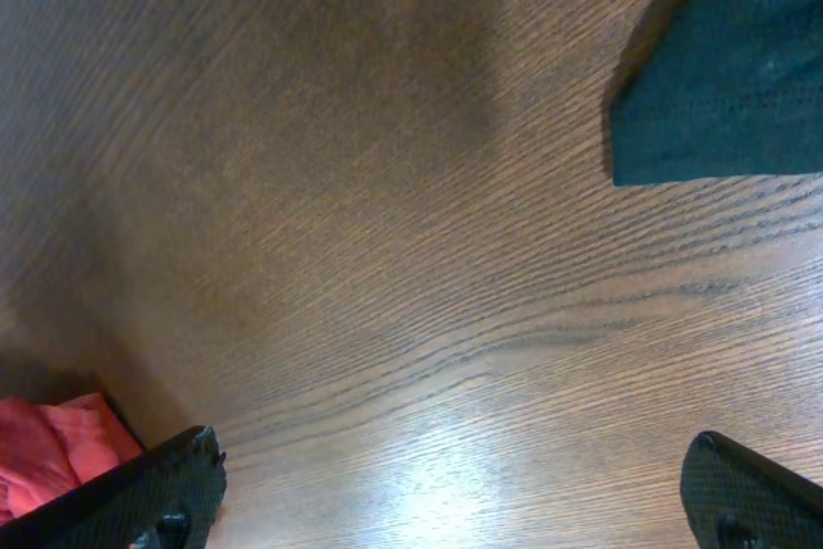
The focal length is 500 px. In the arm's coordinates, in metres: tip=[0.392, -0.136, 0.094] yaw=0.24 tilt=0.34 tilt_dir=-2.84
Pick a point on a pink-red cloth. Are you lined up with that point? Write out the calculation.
Pink-red cloth: at (41, 447)
Going straight down, the gripper lands at: (547, 251)
Error right in the picture ~ -0.291 m
Error up in the picture ~ -0.156 m
Picture right, in the arm's axes = (cos(yaw), sin(yaw)) = (cos(0.24), sin(0.24)) = (0.971, 0.238)
Picture up, in the arm's axes = (-sin(yaw), cos(yaw)) = (-0.238, 0.971)
Move = error right * picture right + error up * picture up = -0.291 * (0.971, 0.238) + (-0.156) * (-0.238, 0.971) = (-0.245, -0.221) m
Target = tip + move = (0.392, -0.136) + (-0.245, -0.221) = (0.147, -0.357) m
Distance to move = sqrt((-0.245)**2 + (-0.221)**2) = 0.330 m
Lined up (within 0.02 m)? 0.330 >= 0.02, so no
